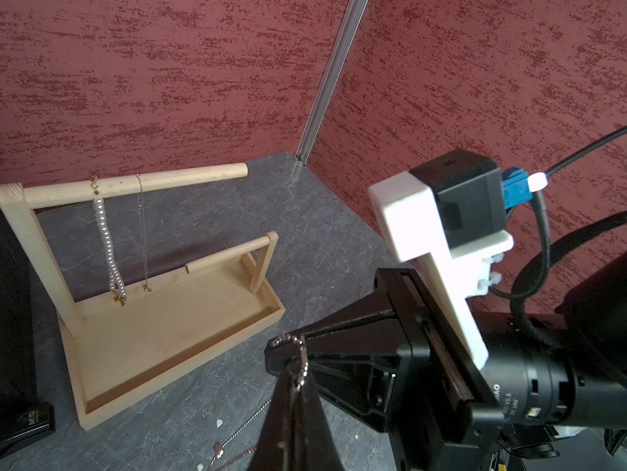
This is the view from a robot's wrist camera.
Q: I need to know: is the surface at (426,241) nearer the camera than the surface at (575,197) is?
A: Yes
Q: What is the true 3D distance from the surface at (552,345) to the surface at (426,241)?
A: Close to 0.101 m.
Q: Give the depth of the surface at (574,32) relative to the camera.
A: 0.498 m, roughly.
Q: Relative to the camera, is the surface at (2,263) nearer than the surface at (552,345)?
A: No
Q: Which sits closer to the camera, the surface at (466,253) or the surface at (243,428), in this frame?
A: The surface at (466,253), by the look of it.
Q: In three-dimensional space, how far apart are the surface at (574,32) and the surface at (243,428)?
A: It comes to 0.825 m.
